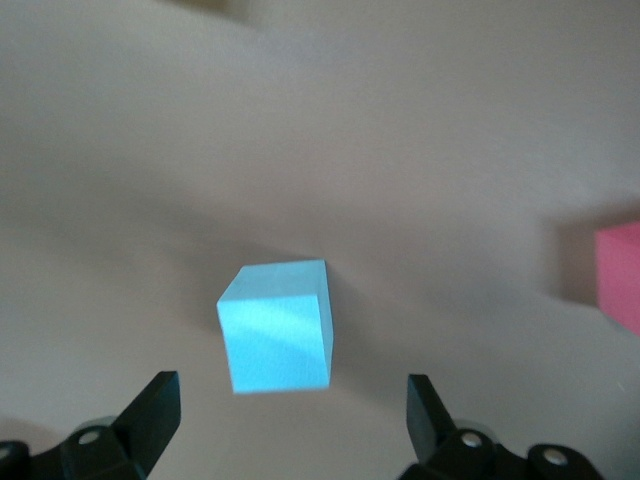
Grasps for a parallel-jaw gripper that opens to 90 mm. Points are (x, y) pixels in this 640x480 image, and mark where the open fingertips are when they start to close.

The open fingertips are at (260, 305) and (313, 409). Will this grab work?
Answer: No

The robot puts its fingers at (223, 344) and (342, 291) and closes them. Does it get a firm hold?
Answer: Yes

